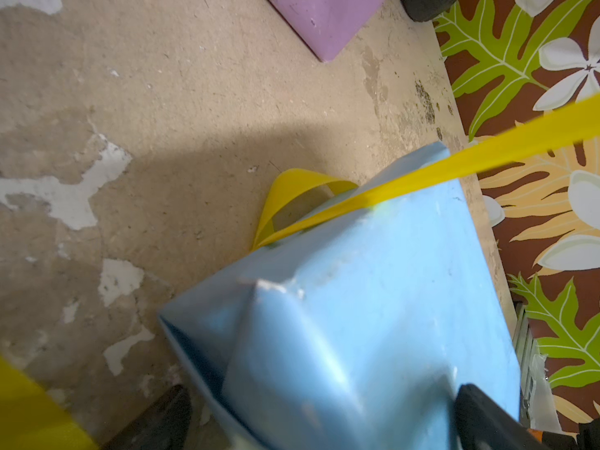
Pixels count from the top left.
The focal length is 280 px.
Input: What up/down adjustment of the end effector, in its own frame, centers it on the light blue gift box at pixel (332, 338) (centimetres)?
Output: 4.2 cm up
